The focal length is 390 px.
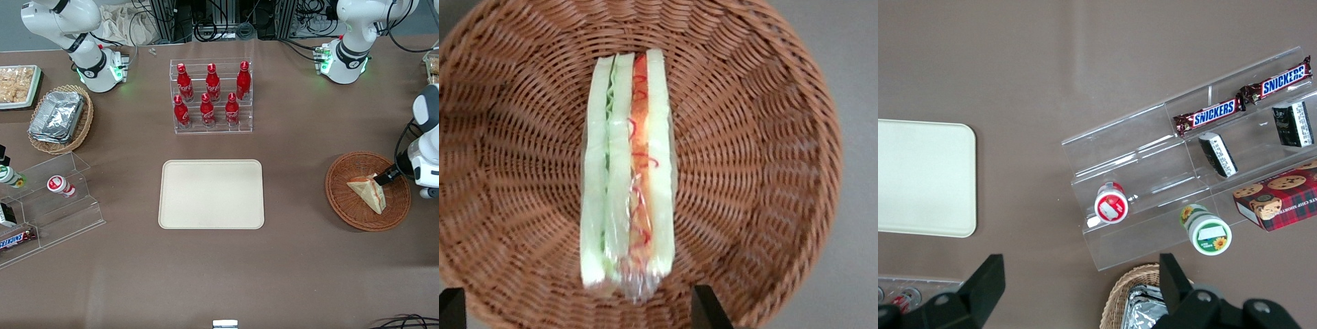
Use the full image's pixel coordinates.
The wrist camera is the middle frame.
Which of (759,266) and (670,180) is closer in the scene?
(670,180)

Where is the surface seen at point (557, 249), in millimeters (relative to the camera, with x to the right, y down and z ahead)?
(-80, 67, 309)

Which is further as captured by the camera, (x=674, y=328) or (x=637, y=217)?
(x=674, y=328)

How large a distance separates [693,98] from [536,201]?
0.141 meters

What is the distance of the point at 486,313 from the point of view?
0.279 m

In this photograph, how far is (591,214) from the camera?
21.8 centimetres

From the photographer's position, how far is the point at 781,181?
0.299 metres

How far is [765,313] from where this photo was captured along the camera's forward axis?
11.63 inches

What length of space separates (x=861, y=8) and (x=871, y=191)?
0.482 ft

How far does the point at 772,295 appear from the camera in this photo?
291 millimetres

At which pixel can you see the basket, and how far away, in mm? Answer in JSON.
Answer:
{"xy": [490, 74], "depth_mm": 261}

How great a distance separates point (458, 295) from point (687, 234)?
204 mm

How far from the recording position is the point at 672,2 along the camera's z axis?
25.6cm

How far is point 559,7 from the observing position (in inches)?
9.79

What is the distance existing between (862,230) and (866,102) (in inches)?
4.28

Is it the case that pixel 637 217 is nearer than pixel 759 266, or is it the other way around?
pixel 637 217

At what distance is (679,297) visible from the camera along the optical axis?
1.054 feet

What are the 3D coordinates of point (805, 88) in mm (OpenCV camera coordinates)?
(97, -50, 262)
